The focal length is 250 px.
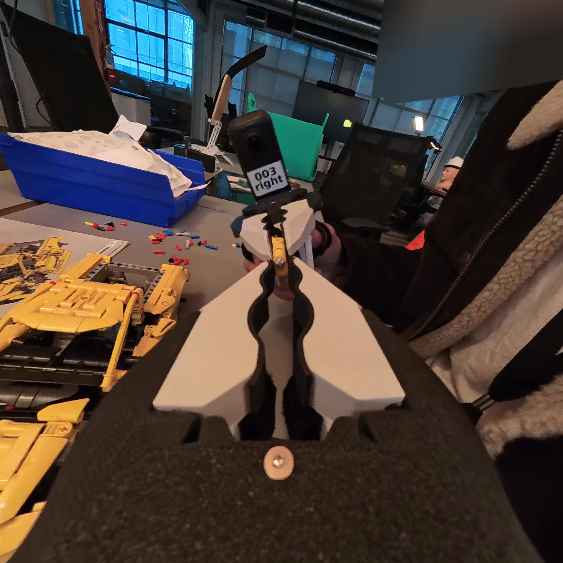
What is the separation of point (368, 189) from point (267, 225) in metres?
1.130

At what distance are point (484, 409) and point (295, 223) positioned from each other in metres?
0.220

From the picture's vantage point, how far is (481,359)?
227mm

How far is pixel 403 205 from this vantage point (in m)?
3.382

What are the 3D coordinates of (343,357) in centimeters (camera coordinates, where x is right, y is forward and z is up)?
(1.9, 7.6, -2.3)

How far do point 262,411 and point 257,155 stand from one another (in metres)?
0.250

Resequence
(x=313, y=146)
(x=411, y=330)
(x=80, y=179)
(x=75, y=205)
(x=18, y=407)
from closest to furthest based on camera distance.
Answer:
(x=18, y=407) < (x=411, y=330) < (x=80, y=179) < (x=75, y=205) < (x=313, y=146)

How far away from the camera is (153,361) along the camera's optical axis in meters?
0.075

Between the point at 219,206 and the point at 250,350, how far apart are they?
673mm

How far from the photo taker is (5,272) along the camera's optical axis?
30.3cm

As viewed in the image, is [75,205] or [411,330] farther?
[75,205]

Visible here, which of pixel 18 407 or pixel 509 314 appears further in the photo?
pixel 509 314

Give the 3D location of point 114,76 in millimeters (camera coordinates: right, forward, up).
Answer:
(-2196, 3440, 2710)

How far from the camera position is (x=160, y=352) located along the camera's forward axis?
0.078 metres

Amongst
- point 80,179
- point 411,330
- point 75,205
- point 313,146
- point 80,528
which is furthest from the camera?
point 313,146

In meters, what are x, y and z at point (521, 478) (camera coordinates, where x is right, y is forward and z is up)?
(0.144, 0.148, -0.117)

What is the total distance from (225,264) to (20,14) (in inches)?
50.98

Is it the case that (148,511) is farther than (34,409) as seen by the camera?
No

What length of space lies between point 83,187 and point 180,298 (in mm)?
332

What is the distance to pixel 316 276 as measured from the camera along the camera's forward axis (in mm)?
115

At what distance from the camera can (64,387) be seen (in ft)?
0.561

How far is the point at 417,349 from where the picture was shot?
0.306 metres

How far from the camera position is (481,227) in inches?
9.81
